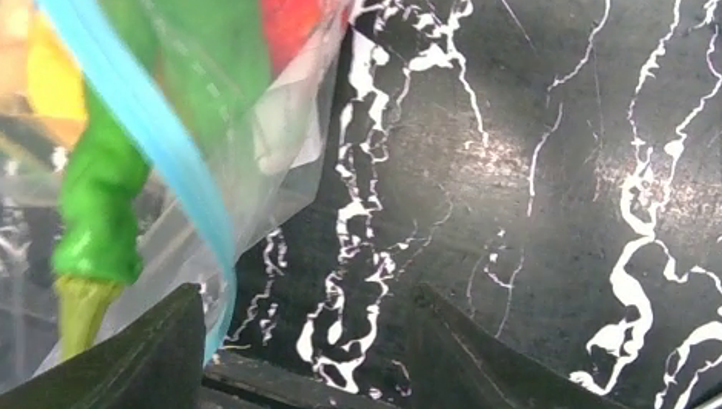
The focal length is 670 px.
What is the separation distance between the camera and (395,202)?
335 mm

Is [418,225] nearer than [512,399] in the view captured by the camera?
No

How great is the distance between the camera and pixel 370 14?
1.008 feet

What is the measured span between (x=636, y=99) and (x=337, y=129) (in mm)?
135

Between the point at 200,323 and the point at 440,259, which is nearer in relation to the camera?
the point at 200,323

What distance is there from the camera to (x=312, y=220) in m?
0.35

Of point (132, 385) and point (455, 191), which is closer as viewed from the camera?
point (132, 385)

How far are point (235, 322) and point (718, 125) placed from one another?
0.854ft

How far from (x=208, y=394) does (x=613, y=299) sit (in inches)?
9.46

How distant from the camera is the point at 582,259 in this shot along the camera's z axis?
1.066 ft

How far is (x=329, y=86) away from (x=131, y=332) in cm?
22.6

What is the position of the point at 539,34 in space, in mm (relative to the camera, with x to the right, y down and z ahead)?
(77, -74, 296)

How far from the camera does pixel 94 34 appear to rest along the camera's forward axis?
116mm

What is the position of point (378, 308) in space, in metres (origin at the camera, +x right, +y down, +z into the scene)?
(0.009, 0.055, 0.357)

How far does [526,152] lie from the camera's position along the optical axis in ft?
1.03

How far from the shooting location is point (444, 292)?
13.61 inches

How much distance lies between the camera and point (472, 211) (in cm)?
32.9
